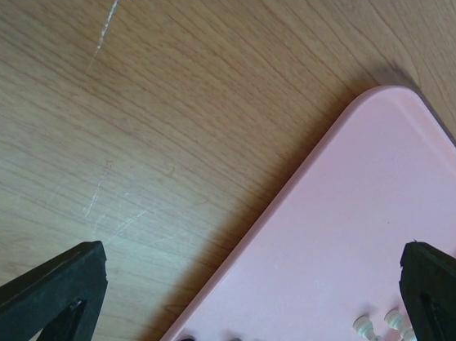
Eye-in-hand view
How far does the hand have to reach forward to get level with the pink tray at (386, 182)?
about 0.118 m
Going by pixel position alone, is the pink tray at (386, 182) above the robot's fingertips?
yes
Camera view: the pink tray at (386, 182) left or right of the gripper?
right
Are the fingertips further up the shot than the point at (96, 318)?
yes
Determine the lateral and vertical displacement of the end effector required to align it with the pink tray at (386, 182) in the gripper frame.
right by 0.092 m / down by 0.043 m
